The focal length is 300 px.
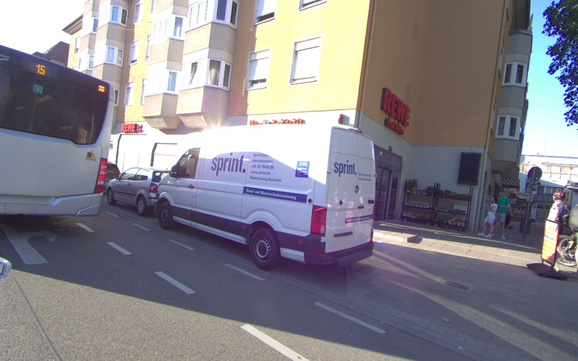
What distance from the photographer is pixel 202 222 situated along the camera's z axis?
21.3 ft

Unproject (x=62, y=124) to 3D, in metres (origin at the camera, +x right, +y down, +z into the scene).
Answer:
(-4.06, -1.11, 5.29)

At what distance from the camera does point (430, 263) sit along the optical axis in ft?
21.3

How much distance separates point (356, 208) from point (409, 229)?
7.10 meters

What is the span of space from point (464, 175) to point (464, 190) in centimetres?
68

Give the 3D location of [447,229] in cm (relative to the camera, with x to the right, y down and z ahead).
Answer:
(696, 172, 1313)

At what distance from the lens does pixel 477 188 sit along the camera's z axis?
42.8ft

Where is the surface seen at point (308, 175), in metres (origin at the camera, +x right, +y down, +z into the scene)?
(0.29, -0.20, 4.79)

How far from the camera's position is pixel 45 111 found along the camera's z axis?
16.8 ft

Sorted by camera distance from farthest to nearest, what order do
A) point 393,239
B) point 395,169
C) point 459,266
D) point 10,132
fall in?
point 395,169
point 393,239
point 459,266
point 10,132

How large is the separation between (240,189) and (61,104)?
346 cm

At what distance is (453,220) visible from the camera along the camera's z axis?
42.0 ft

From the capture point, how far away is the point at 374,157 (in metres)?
5.70

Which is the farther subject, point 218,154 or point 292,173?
point 218,154

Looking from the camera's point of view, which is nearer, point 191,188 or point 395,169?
point 191,188

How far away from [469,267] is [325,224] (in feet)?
13.1

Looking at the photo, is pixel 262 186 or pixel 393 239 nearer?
pixel 262 186

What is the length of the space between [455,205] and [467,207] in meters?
0.48

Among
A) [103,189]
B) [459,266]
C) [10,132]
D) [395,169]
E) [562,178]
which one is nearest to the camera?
[10,132]

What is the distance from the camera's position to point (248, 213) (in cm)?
549

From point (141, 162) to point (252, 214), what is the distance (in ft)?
52.3

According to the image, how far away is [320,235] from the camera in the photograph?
4542mm

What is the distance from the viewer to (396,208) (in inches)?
556
